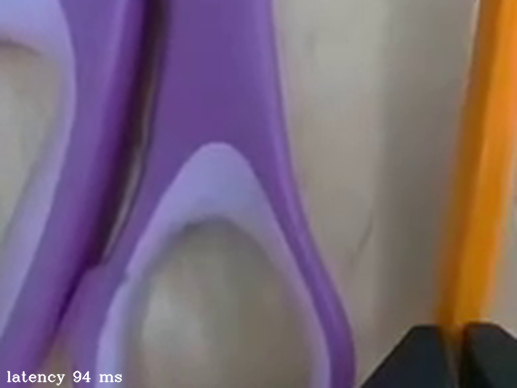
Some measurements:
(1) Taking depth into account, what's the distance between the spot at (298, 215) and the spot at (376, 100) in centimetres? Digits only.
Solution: 1.8
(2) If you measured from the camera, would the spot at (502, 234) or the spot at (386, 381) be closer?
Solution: spot at (386, 381)
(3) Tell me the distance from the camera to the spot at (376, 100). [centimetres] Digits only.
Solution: 11.2
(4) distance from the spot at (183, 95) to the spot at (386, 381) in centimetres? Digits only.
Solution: 4.3
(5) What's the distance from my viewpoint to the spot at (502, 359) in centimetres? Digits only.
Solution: 9.0
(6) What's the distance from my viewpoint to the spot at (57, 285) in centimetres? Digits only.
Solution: 10.9
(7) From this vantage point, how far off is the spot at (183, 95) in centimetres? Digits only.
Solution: 10.7
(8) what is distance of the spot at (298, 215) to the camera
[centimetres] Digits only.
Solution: 10.9
